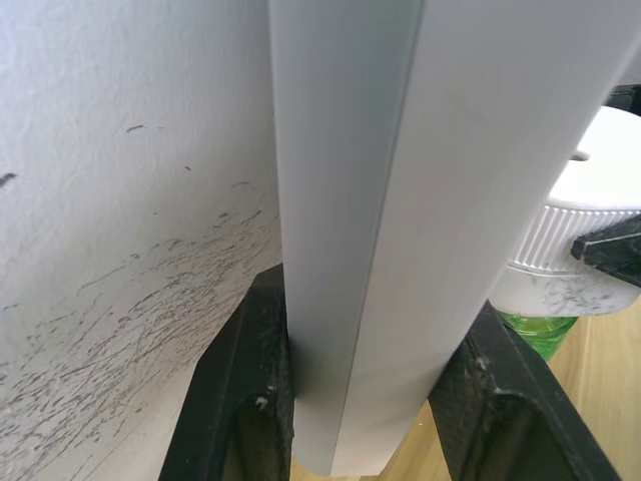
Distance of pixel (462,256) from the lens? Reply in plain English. Close to 5.3 cm.
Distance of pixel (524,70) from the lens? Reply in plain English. Close to 4.3 cm.
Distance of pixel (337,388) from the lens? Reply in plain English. Close to 6.9 cm.
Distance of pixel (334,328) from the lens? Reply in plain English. Close to 6.1 cm.
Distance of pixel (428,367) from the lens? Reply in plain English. Close to 6.7 cm.
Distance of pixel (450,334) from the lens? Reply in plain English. Close to 6.1 cm.
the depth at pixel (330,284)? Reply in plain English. 5.6 cm.
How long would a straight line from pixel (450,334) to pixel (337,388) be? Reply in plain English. I'd say 2.2 cm.
